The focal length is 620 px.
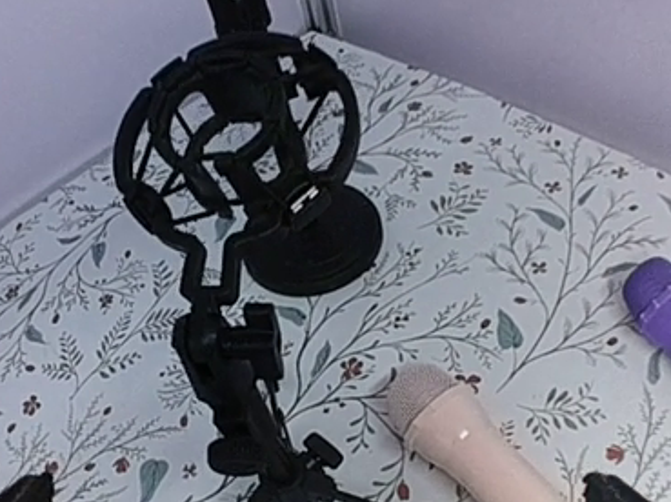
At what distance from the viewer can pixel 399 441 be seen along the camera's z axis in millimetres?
364

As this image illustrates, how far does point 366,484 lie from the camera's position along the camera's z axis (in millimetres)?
348

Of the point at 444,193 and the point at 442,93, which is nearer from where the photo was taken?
the point at 444,193

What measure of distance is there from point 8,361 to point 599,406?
17.34 inches

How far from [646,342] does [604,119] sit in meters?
0.262

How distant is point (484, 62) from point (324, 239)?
0.985 ft

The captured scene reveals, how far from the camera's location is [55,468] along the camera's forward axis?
38.3cm

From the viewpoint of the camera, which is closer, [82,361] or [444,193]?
[82,361]

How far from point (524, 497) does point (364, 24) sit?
604mm

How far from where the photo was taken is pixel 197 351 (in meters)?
0.195

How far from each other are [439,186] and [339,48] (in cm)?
27.4

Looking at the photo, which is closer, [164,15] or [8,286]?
[8,286]

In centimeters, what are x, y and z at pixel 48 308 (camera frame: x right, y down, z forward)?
(-24.4, 5.2, 48.8)

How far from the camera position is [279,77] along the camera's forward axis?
235mm

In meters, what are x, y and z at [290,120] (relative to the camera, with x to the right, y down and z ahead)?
(-0.018, -0.051, 0.237)

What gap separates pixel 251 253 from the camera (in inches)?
18.56

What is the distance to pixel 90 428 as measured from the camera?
40.1 cm

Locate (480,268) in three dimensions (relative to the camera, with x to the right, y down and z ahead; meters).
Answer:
(0.105, 0.013, 0.441)

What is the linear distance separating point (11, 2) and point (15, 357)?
332 millimetres

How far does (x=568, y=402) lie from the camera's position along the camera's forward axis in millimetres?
359

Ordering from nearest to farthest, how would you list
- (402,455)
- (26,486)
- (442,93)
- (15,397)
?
(26,486) < (402,455) < (15,397) < (442,93)

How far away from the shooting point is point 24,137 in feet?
1.907

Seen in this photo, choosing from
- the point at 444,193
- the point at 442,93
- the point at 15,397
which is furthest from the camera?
the point at 442,93
